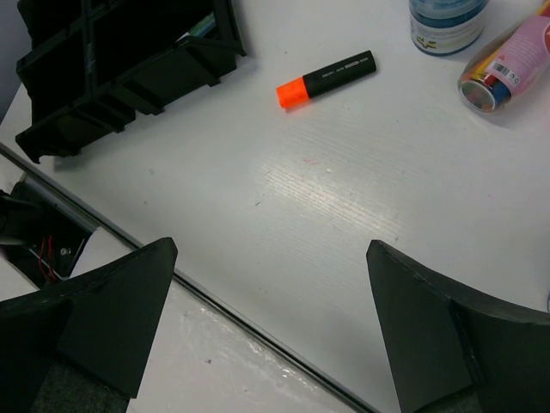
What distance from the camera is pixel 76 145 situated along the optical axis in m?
0.486

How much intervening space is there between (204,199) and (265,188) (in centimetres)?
7.8

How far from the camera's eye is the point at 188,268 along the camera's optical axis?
1.245 ft

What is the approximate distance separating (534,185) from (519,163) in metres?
0.021

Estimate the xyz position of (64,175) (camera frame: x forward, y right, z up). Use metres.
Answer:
(0.500, -0.328, 0.042)

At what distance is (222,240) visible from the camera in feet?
1.214

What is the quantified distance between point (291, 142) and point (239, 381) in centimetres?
24.6

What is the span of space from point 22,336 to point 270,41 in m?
0.403

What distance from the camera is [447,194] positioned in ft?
0.953

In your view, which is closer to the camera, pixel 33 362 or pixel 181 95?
pixel 33 362

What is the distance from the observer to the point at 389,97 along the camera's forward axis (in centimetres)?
32.9

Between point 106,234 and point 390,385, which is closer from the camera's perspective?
point 390,385

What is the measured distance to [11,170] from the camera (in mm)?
548

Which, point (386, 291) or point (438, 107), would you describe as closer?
point (386, 291)

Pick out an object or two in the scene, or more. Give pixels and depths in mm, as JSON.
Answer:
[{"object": "orange-capped highlighter", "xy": [326, 79], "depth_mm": 343}]

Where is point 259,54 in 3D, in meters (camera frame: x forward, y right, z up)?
(0.403, -0.028, 0.179)

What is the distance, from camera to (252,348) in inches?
12.88

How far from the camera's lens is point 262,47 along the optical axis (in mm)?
403
